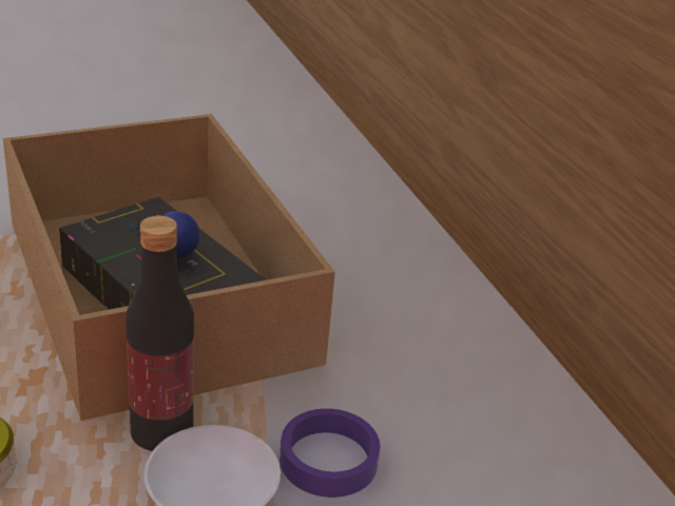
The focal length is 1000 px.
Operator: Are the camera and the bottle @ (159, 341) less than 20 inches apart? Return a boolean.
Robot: False
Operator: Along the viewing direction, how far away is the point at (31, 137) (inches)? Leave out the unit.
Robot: 46.6
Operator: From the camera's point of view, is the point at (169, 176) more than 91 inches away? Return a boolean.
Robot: False
